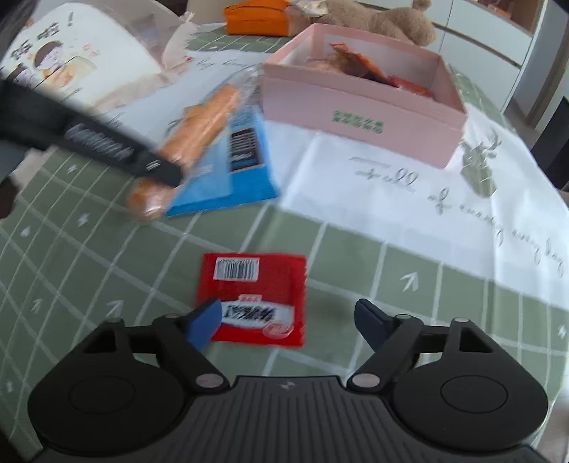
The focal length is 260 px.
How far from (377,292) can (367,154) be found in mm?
133

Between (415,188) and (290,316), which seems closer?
(290,316)

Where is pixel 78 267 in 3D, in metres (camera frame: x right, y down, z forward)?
(-0.181, 0.023, 0.174)

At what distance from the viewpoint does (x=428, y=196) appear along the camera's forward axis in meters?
0.210

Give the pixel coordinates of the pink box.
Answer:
(359, 110)

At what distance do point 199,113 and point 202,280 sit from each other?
0.427 ft

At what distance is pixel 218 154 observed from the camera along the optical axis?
212 millimetres

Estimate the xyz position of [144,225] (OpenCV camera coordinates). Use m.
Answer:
(-0.118, -0.012, 0.196)

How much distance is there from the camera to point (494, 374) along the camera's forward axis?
0.047 meters

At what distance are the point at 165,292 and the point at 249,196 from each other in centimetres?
9.5

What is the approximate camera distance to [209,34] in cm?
43.4

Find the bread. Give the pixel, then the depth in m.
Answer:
(199, 131), 0.184 m

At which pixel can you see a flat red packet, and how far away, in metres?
[256, 295], 0.163 metres

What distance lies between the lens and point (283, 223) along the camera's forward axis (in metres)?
0.197

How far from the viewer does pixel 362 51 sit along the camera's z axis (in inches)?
12.13

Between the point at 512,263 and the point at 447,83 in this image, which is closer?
the point at 512,263

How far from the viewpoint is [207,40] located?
0.417m

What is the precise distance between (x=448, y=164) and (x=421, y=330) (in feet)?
0.735

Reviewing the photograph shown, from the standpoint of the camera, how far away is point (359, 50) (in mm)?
308

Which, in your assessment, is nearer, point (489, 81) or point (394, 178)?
point (394, 178)
